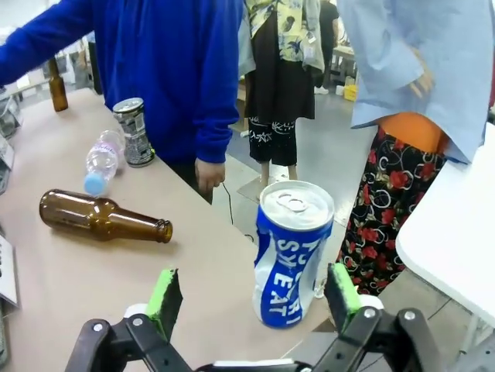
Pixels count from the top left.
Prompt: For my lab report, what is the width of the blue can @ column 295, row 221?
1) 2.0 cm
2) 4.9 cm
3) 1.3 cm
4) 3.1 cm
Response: 2

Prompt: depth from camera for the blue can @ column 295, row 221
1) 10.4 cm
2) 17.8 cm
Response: 2

